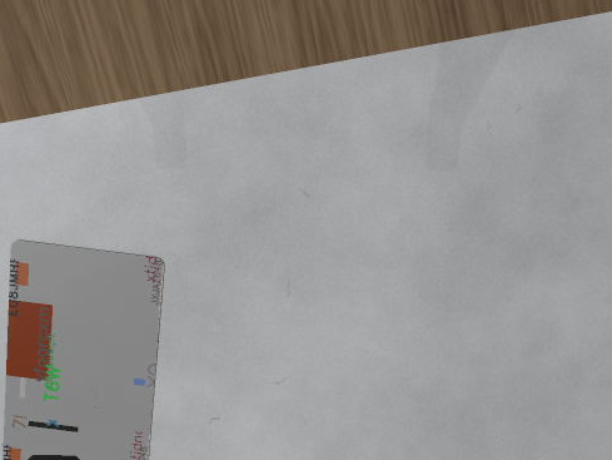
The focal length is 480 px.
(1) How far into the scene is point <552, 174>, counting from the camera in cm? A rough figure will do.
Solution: About 16cm.
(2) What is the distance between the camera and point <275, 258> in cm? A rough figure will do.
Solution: Its depth is about 17cm.
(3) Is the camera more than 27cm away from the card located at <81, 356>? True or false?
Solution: False
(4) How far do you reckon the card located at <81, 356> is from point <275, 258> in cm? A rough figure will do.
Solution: It's about 8cm.
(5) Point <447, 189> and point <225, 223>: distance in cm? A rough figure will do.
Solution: Roughly 8cm.
